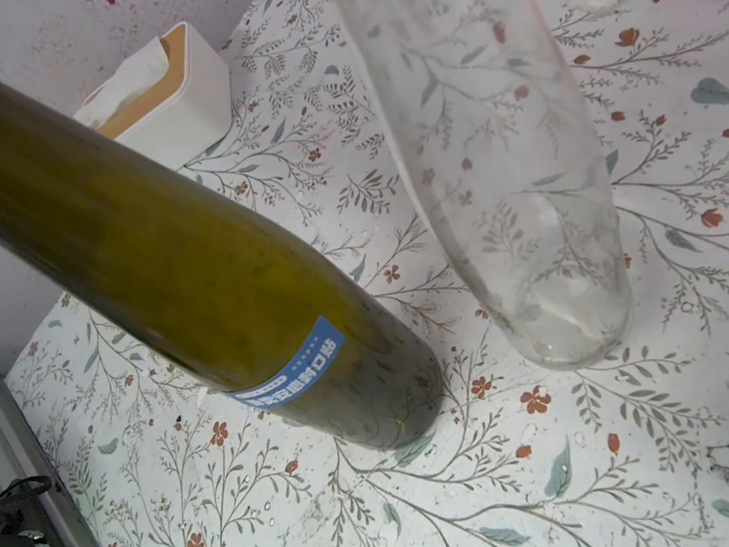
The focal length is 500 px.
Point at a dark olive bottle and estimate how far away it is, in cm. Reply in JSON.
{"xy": [188, 269], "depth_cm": 17.7}
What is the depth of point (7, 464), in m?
0.523
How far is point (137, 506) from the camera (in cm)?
42.1
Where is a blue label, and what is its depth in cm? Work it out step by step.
Location: (322, 344)
Edges: (253, 406), (338, 331)
Size in the image = sqrt((338 - 253)**2 + (406 - 331)**2) = 113 px
Actual size ~ 4.9 cm
Depth = focal length * actual size / size in the image = 500 * 4.9 / 113 = 21.7 cm
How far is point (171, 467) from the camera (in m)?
0.421
